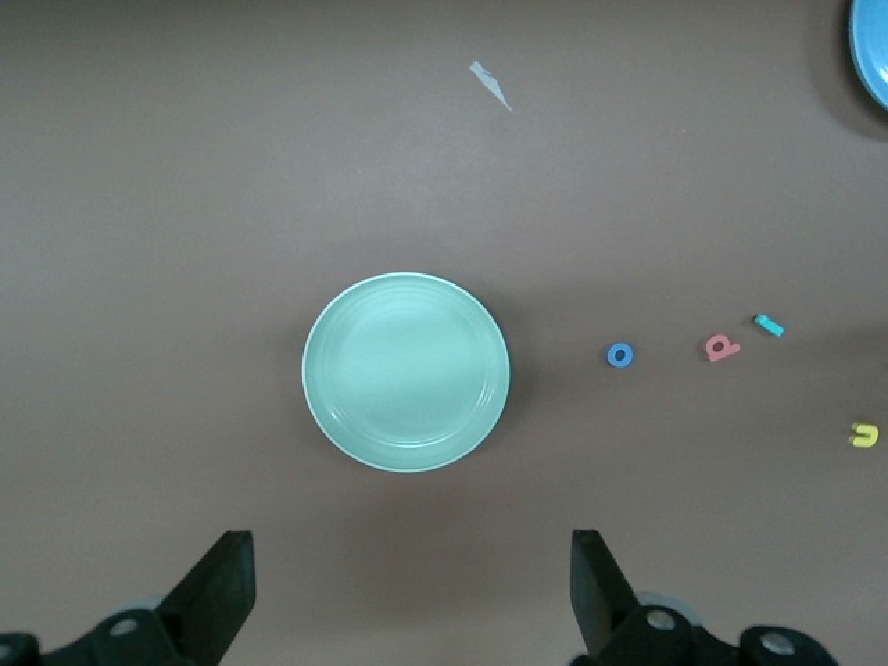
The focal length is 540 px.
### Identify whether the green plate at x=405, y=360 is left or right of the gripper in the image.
left

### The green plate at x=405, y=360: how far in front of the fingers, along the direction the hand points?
369 millimeters

